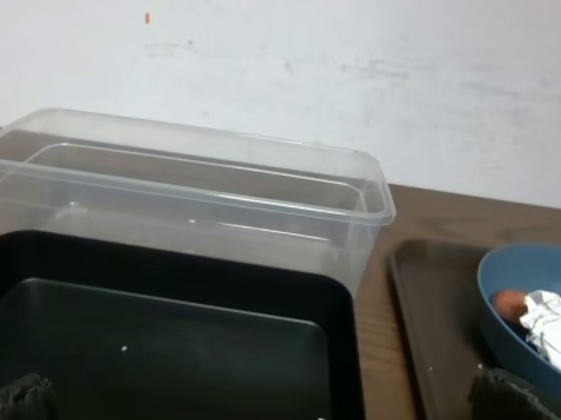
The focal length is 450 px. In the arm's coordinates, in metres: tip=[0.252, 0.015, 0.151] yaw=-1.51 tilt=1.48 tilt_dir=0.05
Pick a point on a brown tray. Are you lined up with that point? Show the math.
Brown tray: pixel (431, 265)
Going straight down, the gripper lands: below the picture
Error right in the picture ≈ 0.193 m
Error up in the picture ≈ 0.306 m
Picture right, in the arm's axes = (cos(yaw), sin(yaw)) = (cos(-1.51), sin(-1.51)) = (0.061, -0.998)
Picture up, in the arm's axes = (-sin(yaw), cos(yaw)) = (0.998, 0.061)
Move = error right × picture right + error up × picture up = 0.193 × (0.061, -0.998) + 0.306 × (0.998, 0.061) = (0.317, -0.174) m
Target = tip + move = (0.252, 0.015) + (0.317, -0.174) = (0.569, -0.159) m
Length of the move = √(0.317² + (-0.174)²) = 0.362 m
Lined up (within 0.02 m)? 0.362 ≥ 0.02, so no
